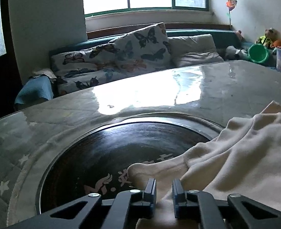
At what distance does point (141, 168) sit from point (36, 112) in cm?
34.7

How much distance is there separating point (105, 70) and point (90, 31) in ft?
3.280

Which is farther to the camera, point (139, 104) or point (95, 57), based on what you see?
point (95, 57)

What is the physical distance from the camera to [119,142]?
27.3 centimetres

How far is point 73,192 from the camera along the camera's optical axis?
0.644ft

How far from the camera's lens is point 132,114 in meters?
0.344

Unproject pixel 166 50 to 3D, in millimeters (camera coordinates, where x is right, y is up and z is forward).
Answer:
(244, 651, 1853)

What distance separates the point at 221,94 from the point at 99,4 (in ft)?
8.303

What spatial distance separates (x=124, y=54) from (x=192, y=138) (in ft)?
5.255

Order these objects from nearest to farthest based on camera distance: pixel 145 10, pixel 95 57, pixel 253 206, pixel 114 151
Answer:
pixel 253 206
pixel 114 151
pixel 95 57
pixel 145 10

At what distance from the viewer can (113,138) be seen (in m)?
0.282

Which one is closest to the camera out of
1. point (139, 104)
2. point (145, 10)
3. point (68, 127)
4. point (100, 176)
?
point (100, 176)

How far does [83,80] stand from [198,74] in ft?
3.991

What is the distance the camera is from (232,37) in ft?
7.119

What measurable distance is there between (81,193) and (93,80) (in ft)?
4.774

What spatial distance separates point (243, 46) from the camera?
7.073 ft

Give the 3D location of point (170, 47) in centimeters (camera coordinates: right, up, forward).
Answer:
(29.4, 70.6, 187.8)

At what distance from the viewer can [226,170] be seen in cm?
15.5

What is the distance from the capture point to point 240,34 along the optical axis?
2.272 m

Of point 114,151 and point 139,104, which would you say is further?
point 139,104

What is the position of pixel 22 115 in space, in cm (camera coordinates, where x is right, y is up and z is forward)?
(-30.4, 0.8, 42.2)

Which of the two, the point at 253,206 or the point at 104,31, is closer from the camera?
the point at 253,206

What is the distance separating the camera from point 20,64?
1.630m
